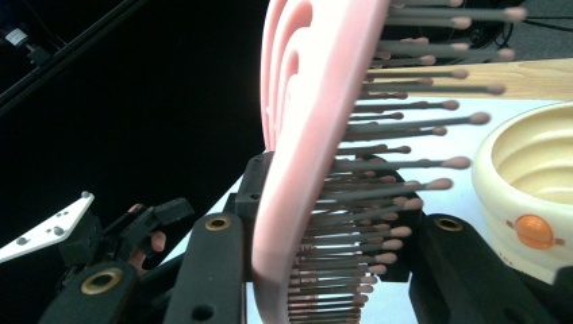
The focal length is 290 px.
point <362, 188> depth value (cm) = 7.0
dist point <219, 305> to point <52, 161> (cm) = 108.3
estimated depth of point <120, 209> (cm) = 100.9
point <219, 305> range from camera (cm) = 5.1
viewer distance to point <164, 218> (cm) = 34.9
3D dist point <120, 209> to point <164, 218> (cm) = 79.1
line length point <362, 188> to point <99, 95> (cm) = 105.0
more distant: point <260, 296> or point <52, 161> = point <52, 161>
